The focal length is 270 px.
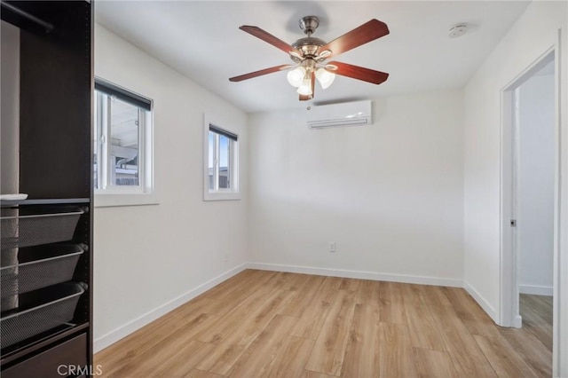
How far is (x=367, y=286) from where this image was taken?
336 cm

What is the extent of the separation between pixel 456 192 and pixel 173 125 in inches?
131

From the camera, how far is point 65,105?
4.46 feet

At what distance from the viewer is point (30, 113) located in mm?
1370

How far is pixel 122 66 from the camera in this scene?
2162mm

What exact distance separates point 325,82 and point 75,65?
150cm

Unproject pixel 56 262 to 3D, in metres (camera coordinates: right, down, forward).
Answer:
(-1.04, 0.33, 1.25)

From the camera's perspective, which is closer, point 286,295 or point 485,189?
point 485,189

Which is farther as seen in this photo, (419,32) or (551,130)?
(551,130)

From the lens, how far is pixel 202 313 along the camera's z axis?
2.58 meters

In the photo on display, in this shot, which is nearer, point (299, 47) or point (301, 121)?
point (299, 47)

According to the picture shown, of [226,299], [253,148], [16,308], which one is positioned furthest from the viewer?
[253,148]

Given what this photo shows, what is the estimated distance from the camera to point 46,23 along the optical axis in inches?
53.9

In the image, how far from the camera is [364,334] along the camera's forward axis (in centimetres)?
221

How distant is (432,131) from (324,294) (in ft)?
7.79

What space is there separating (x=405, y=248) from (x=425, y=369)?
1.88 meters

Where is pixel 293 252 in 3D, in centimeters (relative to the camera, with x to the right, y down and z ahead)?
(14, 93, 398)

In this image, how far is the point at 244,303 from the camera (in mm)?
2811

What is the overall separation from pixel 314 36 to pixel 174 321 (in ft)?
8.78

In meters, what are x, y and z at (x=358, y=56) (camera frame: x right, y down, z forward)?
(0.66, -1.18, 2.42)

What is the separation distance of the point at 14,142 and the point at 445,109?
155 inches

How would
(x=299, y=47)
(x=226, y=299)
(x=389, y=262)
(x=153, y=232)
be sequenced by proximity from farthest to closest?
(x=389, y=262) > (x=226, y=299) > (x=153, y=232) > (x=299, y=47)

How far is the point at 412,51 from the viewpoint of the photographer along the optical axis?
233cm
